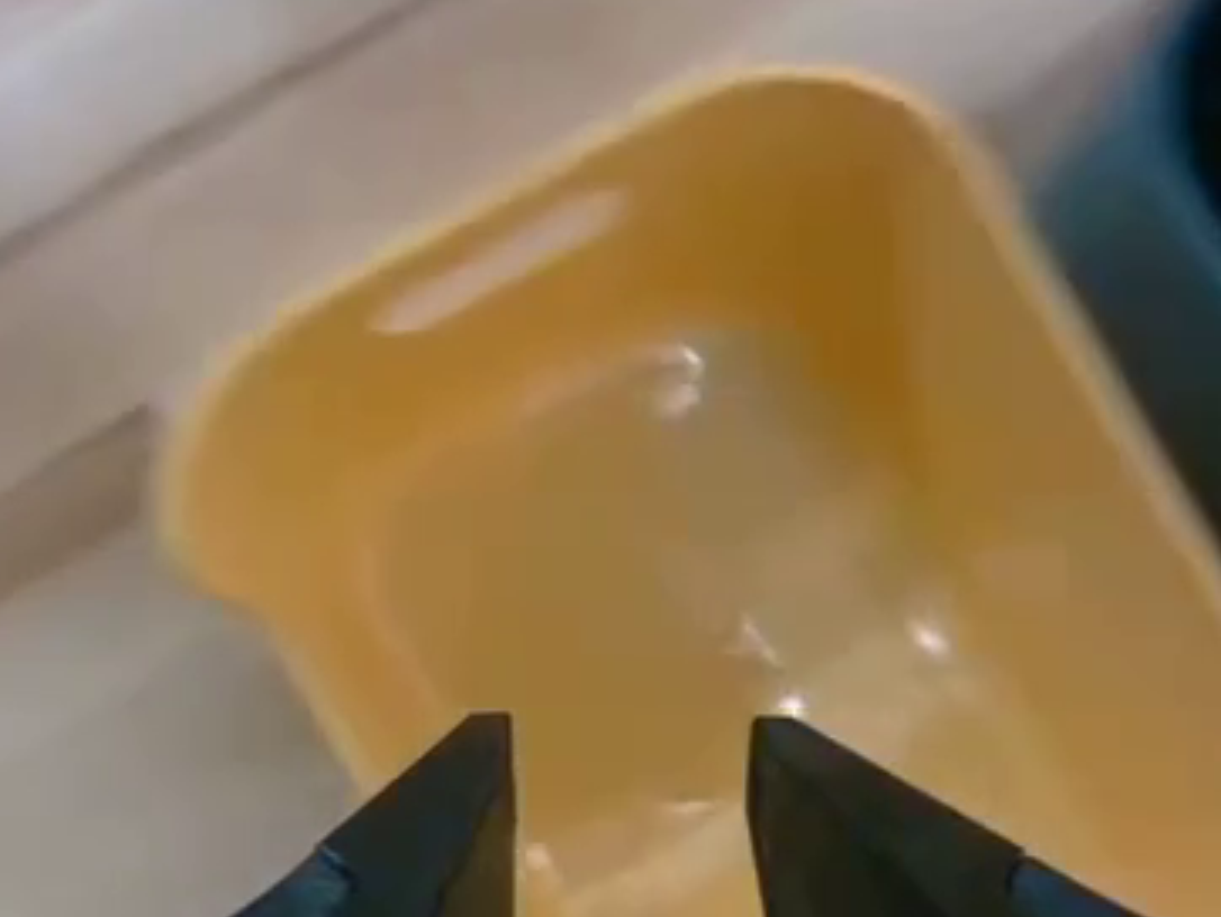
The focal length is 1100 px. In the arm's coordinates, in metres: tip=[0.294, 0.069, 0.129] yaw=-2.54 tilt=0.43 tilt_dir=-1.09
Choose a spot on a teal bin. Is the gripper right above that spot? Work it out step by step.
Teal bin: at (1151, 220)
Spot straight below the gripper: (552, 705)
Offset right in the picture: about 0.096 m
Offset up in the picture: about 0.082 m
Picture right, in the arm's axes = (cos(yaw), sin(yaw)) = (cos(-2.54), sin(-2.54)) = (-0.824, -0.566)
Picture up, in the arm's axes = (-sin(yaw), cos(yaw)) = (0.566, -0.824)
Move = offset right * picture right + offset up * picture up = 0.096 * (-0.824, -0.566) + 0.082 * (0.566, -0.824) = (-0.033, -0.122) m
Goal = tip + move = (0.294, 0.069) + (-0.033, -0.122) = (0.261, -0.053) m
Length of the move = sqrt((-0.033)^2 + (-0.122)^2) = 0.126 m
Lined up (within 0.02 m)? 0.126 >= 0.02, so no
